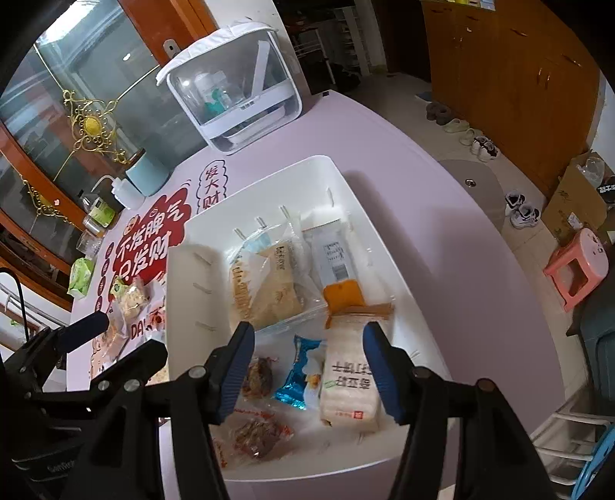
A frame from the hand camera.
Q: Give me the range from the camera to the long white cracker sleeve at (346, 381). I need it in centimetres.
A: around 20.8 cm
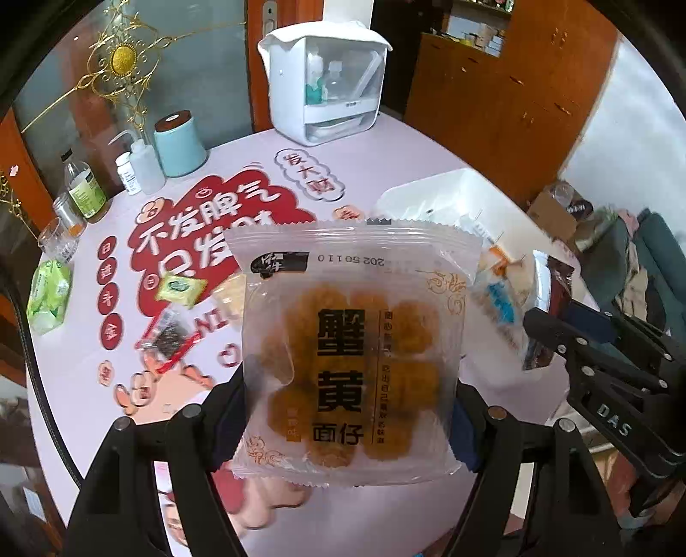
Q: Give me the range from the camera to the white bin at (433, 193). I need it in centimetres.
A: around 41.4 cm
